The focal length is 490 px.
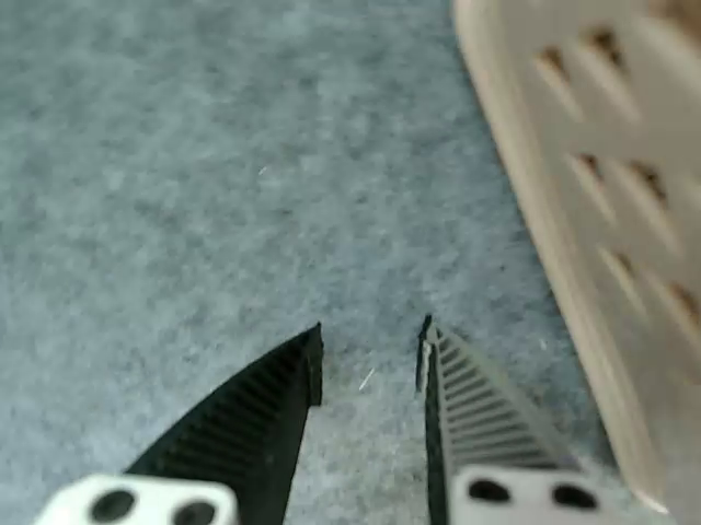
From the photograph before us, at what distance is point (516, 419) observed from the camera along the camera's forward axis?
9.1 cm

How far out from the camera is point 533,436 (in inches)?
3.41

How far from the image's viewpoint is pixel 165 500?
0.233ft

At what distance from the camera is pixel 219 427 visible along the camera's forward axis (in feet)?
0.308

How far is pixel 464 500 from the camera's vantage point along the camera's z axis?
0.071 m

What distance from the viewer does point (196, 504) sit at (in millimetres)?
72

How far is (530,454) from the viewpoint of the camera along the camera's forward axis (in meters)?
0.084

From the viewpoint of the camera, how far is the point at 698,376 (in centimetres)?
9.8

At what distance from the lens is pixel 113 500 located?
2.84 inches
